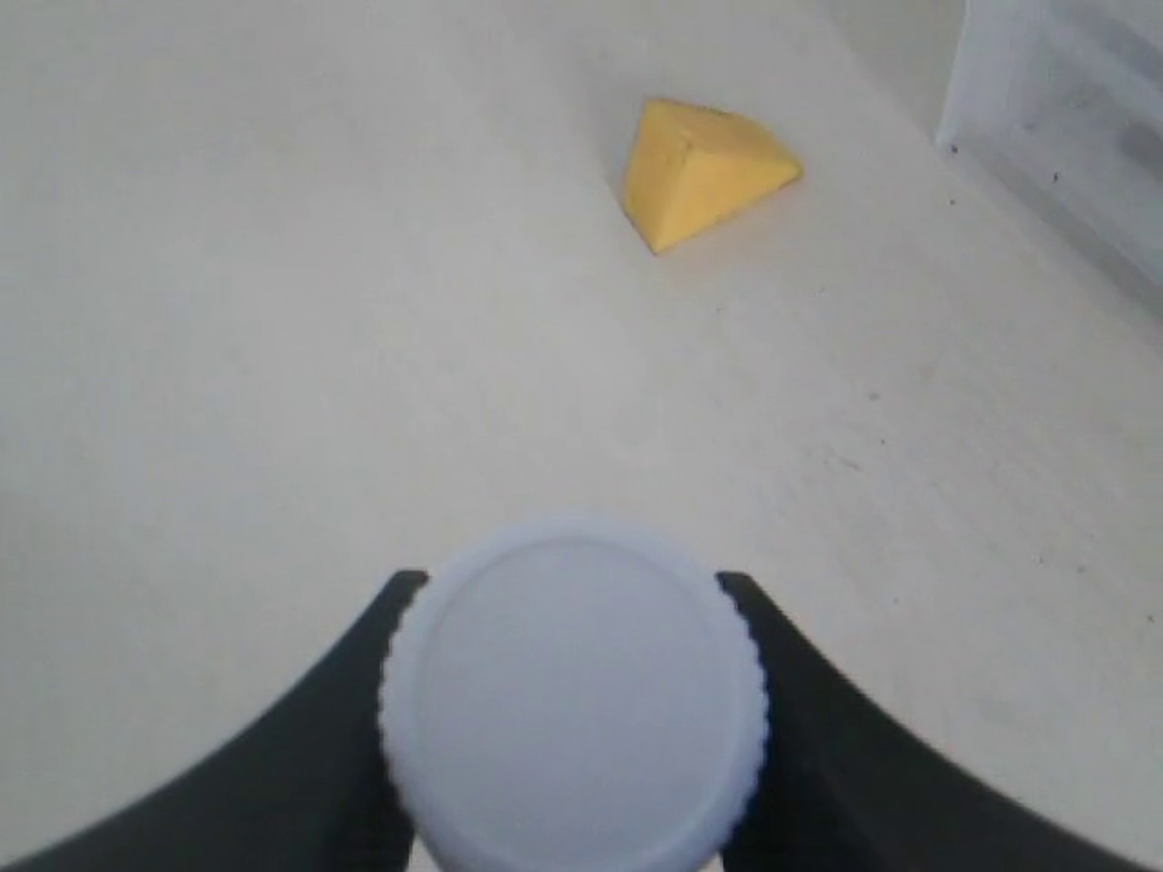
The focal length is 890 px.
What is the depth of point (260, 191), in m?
0.422
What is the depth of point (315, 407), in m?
0.350
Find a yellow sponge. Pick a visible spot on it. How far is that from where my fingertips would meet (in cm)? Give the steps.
Where the fingertips would meet: at (574, 637), depth ≈ 12.0 cm
Yellow sponge: at (704, 162), depth ≈ 32.7 cm
Forward = object depth - fingertip depth = 32.7 - 12.0 = 20.7 cm
Right of the fingertips ≈ 4.6 cm
Down from the fingertips ≈ -11.8 cm
Total distance = √(forward² + right² + down²) = √(20.7² + 4.6² + (-11.8)²) = 24.3 cm
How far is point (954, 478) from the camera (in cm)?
29.0
